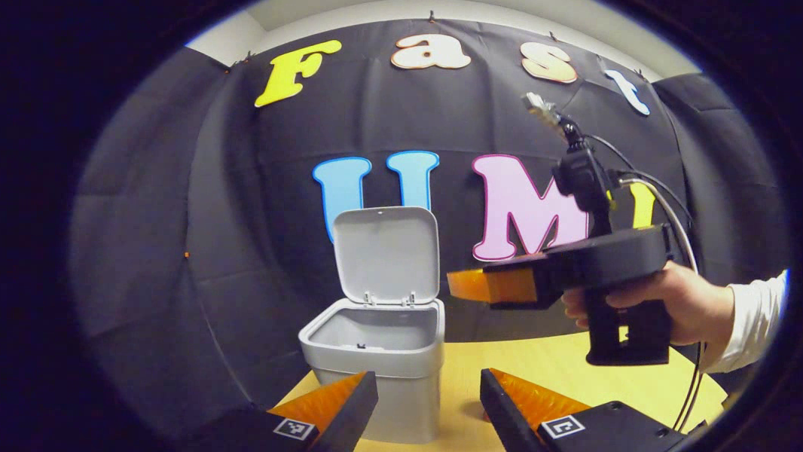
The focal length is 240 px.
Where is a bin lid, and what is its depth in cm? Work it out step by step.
Pixel: (386, 236)
Endpoints: (335, 257), (438, 253)
Span in the image = √((438 − 335)² + (257 − 253)²) = 103 px
Real span ≈ 19.6 cm
Depth = focal length × real span / span in the image = 240 × 19.6 / 103 = 45.7 cm
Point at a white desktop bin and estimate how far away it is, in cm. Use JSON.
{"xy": [377, 333], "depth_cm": 48.5}
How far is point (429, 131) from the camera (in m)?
0.55
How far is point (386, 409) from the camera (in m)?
0.31
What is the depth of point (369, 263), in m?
0.44
